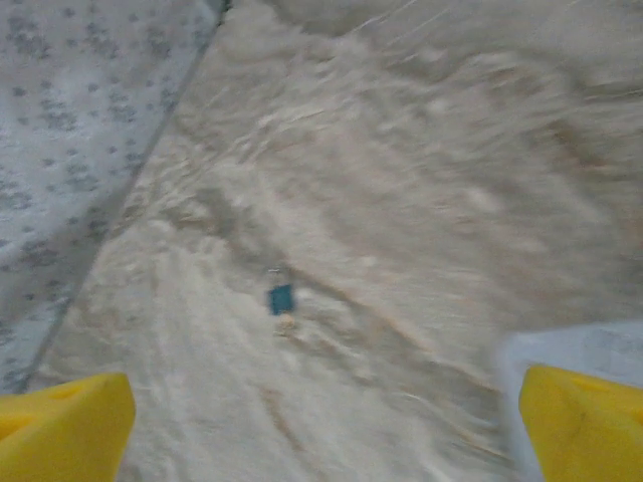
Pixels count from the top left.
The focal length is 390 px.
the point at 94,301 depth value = 0.494 metres.
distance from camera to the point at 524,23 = 0.384 metres.
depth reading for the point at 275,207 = 0.431 metres.
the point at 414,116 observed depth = 0.399 metres.
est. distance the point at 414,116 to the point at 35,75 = 0.452 metres.
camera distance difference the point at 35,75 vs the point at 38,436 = 0.404 metres.
